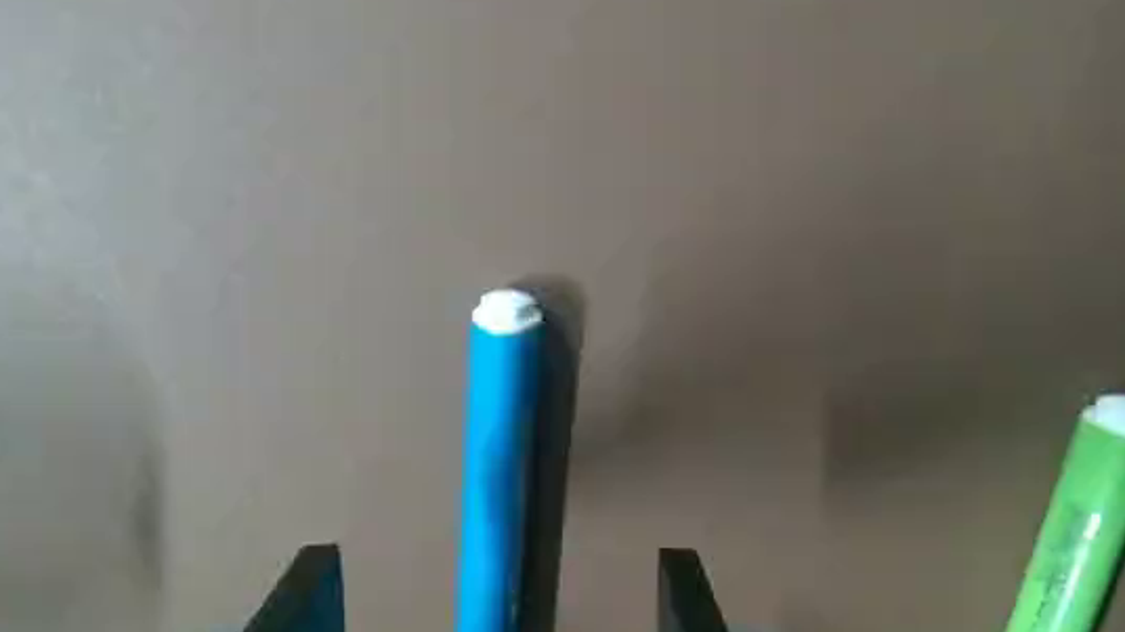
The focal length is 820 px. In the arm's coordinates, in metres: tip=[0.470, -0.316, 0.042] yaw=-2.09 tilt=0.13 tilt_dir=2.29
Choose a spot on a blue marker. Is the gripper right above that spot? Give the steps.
Blue marker: at (498, 509)
Spot straight below the gripper: (516, 503)
Gap right in the picture ≈ -0.003 m
Gap up in the picture ≈ -0.002 m
Picture right, in the arm's axes = (cos(yaw), sin(yaw)) = (cos(-2.09), sin(-2.09)) = (-0.496, -0.868)
Picture up, in the arm's axes = (-sin(yaw), cos(yaw)) = (0.868, -0.496)
Move = gap right · picture right + gap up · picture up = -0.003 · (-0.496, -0.868) + (-0.002) · (0.868, -0.496) = (0.000, 0.004) m
Goal = tip + move = (0.470, -0.316) + (0.000, 0.004) = (0.470, -0.312) m
Length of the move = √(0.000² + 0.004²) = 0.004 m
Lined up (within 0.02 m)? 0.004 < 0.02, so yes
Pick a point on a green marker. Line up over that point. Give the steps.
Green marker: at (1075, 572)
Spot straight below the gripper: (516, 503)
Gap right in the picture ≈ 0.126 m
Gap up in the picture ≈ -0.017 m
Picture right, in the arm's axes = (cos(yaw), sin(yaw)) = (cos(-2.09), sin(-2.09)) = (-0.496, -0.868)
Picture up, in the arm's axes = (-sin(yaw), cos(yaw)) = (0.868, -0.496)
Move = gap right · picture right + gap up · picture up = 0.126 · (-0.496, -0.868) + (-0.017) · (0.868, -0.496) = (-0.077, -0.101) m
Goal = tip + move = (0.470, -0.316) + (-0.077, -0.101) = (0.393, -0.417) m
Length of the move = √((-0.077)² + (-0.101)²) = 0.127 m
Lined up before moving (within 0.02 m)? 0.127 ≥ 0.02, so no
